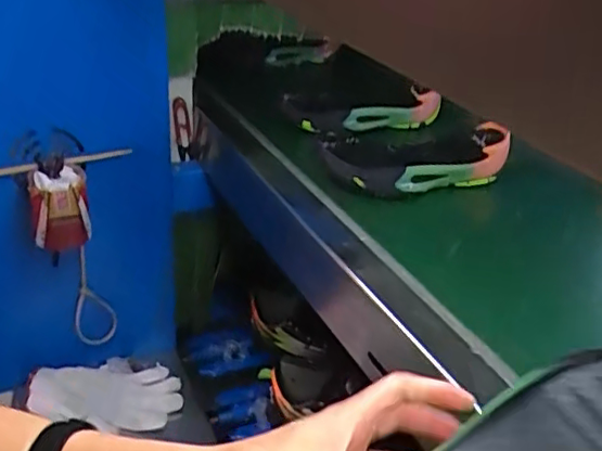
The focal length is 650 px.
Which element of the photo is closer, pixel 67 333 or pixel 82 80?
pixel 82 80

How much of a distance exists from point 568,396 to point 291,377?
542 mm

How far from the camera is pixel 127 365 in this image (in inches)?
38.21

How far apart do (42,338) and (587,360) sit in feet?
2.433

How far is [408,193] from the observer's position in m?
0.683

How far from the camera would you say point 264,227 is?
71.2 cm

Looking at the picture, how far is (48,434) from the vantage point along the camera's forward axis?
1.324ft

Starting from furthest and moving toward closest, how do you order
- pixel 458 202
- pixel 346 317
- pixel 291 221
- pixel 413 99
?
pixel 413 99 → pixel 458 202 → pixel 291 221 → pixel 346 317

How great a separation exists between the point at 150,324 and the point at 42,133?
320 mm

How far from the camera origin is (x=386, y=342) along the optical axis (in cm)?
52.2

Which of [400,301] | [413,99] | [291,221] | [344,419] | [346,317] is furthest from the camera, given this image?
[413,99]

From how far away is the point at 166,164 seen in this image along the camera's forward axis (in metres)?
0.859

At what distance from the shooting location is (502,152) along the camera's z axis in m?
0.710

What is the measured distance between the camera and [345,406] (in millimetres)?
367

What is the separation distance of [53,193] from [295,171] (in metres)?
0.280

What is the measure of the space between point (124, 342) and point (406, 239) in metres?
0.482

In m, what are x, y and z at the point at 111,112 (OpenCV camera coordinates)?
(-0.230, -0.137, 0.785)

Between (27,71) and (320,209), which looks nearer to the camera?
(320,209)

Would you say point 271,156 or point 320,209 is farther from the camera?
point 271,156

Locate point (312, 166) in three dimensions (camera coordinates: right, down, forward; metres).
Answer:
(0.014, -0.067, 0.737)

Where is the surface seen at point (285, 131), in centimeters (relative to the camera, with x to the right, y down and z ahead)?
(-1.9, -11.9, 82.4)

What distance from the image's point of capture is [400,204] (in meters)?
0.675

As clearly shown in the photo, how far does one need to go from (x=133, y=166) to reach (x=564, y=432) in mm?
619
